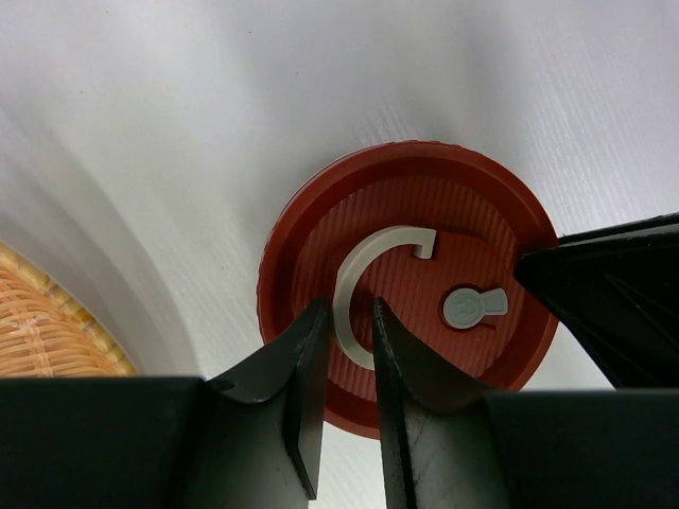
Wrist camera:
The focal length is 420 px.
| TCP to the red lid along tool axis | 33 mm |
| the red lid left or right of hand | right |
